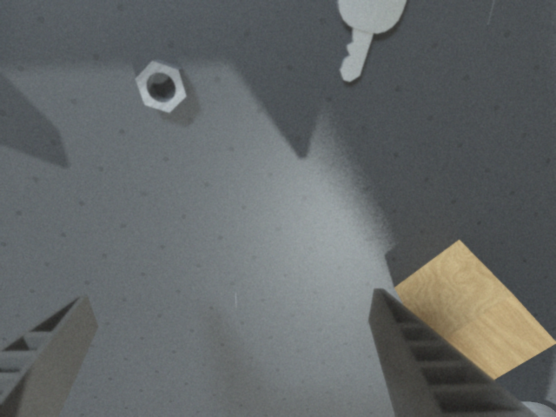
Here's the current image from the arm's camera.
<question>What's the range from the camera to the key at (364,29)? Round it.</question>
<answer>13 cm.</answer>
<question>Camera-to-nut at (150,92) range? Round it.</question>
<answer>13 cm.</answer>
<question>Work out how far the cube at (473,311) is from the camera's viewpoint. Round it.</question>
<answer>15 cm.</answer>
